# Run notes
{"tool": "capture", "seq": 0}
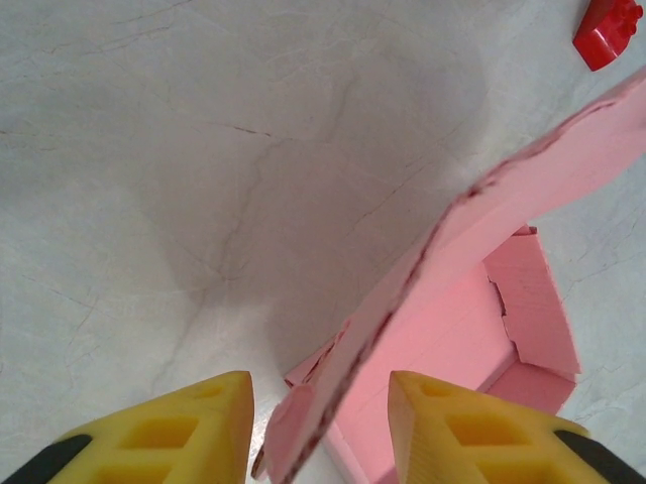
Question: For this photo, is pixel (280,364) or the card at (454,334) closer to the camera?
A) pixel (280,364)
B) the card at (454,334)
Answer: A) pixel (280,364)

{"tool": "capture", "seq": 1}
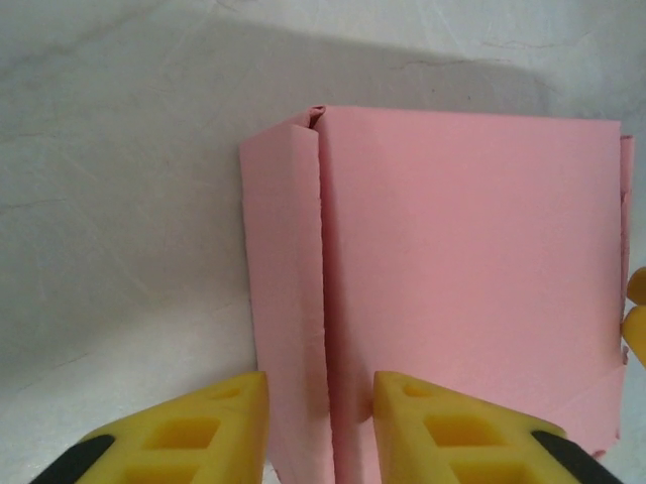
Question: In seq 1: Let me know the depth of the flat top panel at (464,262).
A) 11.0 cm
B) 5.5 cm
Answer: A) 11.0 cm

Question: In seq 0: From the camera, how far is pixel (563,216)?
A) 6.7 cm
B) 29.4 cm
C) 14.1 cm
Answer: B) 29.4 cm

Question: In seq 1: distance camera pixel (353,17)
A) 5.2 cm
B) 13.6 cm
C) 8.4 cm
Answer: B) 13.6 cm

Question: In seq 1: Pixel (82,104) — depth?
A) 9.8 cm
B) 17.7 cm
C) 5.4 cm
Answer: A) 9.8 cm

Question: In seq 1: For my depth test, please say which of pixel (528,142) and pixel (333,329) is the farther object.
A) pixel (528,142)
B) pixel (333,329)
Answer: A) pixel (528,142)

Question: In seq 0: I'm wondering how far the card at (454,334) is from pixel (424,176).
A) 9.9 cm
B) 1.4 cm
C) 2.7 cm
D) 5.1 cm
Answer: A) 9.9 cm

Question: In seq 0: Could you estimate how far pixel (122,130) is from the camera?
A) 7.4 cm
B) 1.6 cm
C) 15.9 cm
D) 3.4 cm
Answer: C) 15.9 cm

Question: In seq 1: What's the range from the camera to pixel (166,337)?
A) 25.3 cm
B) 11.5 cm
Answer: B) 11.5 cm

